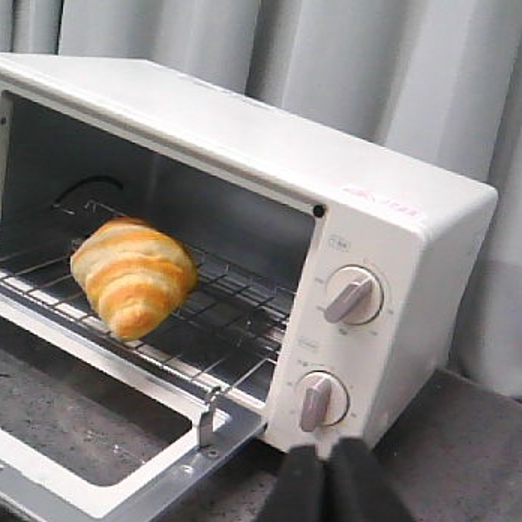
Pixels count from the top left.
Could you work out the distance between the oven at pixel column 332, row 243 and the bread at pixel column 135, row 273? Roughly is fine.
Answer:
15 cm
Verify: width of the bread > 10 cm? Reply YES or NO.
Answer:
NO
